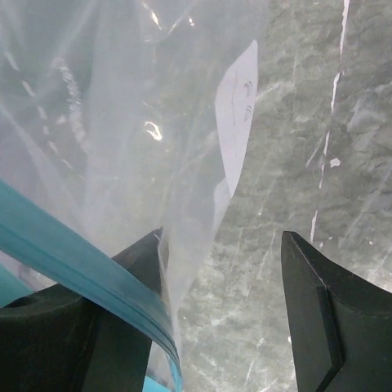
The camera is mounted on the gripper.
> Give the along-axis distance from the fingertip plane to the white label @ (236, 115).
169 millimetres
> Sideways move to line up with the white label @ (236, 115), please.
3 millimetres right
